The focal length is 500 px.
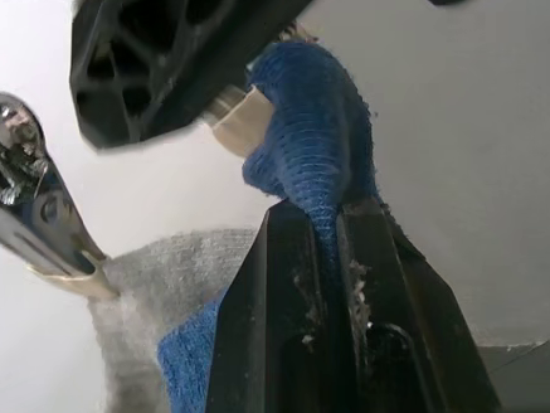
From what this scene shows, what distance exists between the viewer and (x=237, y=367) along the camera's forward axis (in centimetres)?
6.8

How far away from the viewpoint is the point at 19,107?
0.348ft

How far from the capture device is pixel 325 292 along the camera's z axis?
0.077 metres

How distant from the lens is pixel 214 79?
76 mm

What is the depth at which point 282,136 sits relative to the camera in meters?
0.104

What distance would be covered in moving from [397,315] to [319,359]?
1.2 cm

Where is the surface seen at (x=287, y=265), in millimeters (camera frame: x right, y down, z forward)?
(2, 9, 77)

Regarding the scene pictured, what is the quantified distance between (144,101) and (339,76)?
5.0cm

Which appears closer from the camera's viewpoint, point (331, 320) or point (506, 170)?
point (331, 320)

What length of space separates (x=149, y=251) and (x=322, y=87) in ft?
0.207

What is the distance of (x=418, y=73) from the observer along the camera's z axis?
67.3 cm

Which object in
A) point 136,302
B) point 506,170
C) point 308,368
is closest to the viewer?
point 308,368

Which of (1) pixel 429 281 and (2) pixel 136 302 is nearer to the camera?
(1) pixel 429 281

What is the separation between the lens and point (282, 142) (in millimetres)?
103

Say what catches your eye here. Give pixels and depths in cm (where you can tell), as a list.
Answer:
- unused clip (22,198)
- blue sock (312,127): 10.3 cm
- grey sock (152,285): 13.3 cm

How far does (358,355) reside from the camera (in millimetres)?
65

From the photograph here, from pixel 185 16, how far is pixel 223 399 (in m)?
0.052

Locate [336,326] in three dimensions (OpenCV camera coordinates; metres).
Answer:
(0.009, 0.017, 0.071)
